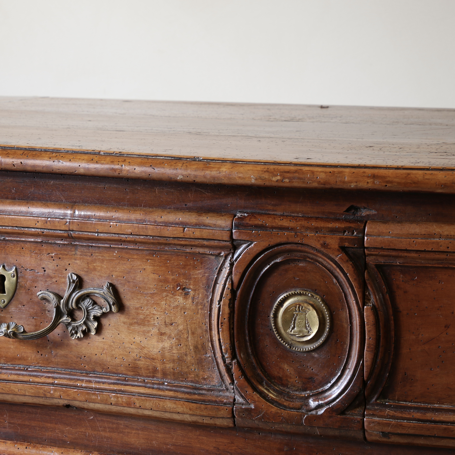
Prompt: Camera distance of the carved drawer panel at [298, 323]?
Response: Somewhere near 638 millimetres.

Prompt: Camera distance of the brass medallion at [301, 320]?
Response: Somewhere near 638 millimetres.

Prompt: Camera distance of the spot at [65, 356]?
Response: Somewhere near 691 millimetres.

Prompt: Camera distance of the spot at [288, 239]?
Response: Somewhere near 632 millimetres.

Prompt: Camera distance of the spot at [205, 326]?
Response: Somewhere near 660 millimetres.

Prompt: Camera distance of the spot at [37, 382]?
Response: Somewhere near 694 millimetres.

